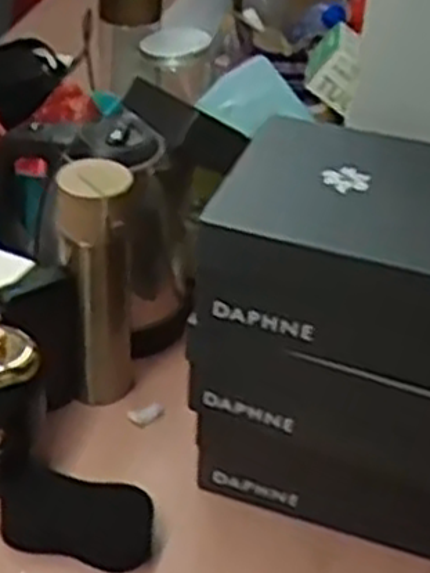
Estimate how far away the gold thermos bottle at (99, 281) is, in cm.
88.2
